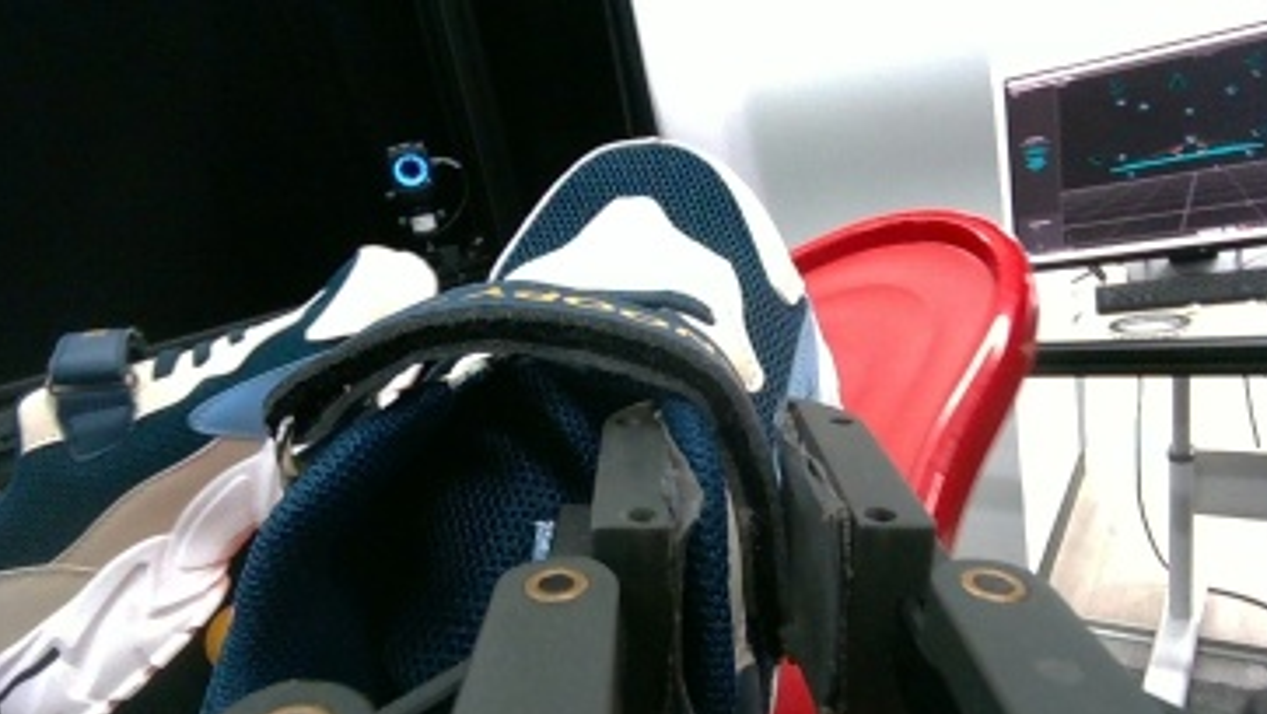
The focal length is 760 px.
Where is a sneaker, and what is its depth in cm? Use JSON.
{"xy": [75, 565], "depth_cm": 25.2}
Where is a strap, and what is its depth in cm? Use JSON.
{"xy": [89, 376], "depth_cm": 24.8}
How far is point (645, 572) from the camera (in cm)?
7.6
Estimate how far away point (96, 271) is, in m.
1.001
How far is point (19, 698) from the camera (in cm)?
25.6
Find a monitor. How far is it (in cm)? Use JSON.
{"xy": [1209, 145], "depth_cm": 127.2}
